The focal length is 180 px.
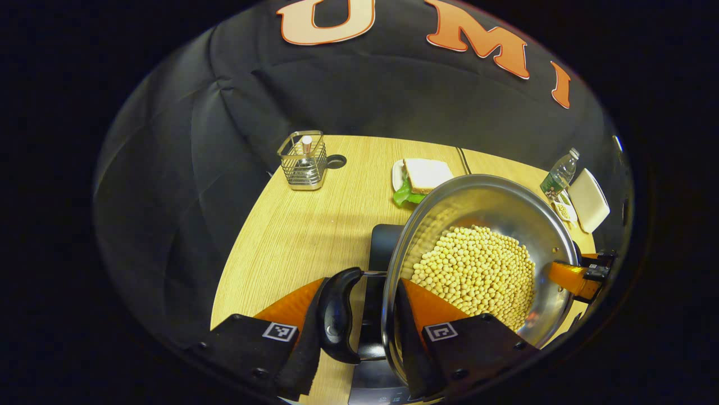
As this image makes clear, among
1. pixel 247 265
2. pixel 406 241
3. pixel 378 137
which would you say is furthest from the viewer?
pixel 378 137

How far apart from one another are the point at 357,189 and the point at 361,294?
0.244 meters

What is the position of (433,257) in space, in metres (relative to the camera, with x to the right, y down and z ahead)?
(0.090, 0.073, 0.195)

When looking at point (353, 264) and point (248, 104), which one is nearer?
point (353, 264)

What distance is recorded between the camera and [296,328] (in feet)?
0.212

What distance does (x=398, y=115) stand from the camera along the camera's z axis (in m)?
0.461

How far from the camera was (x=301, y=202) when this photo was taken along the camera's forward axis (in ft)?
1.178

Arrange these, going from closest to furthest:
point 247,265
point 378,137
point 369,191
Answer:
point 247,265 → point 369,191 → point 378,137

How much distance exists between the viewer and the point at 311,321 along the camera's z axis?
7.7cm

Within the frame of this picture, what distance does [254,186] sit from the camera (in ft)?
1.868

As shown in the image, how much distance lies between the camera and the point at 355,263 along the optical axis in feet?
0.895

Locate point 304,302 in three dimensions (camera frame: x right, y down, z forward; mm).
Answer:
(-36, 75, 98)

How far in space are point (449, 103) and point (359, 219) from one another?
0.456m

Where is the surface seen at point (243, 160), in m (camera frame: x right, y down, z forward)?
(-0.397, -0.170, 0.500)

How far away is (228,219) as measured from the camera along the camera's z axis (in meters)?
0.500

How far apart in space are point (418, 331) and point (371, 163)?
1.429ft

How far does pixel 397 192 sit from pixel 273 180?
0.302m

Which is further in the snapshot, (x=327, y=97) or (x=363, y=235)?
(x=327, y=97)

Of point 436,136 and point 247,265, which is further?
point 436,136

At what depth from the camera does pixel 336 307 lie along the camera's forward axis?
0.353 ft

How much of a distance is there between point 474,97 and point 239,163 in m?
0.787

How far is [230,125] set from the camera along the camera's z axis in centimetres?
40.7

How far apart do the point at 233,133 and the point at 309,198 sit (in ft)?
1.312
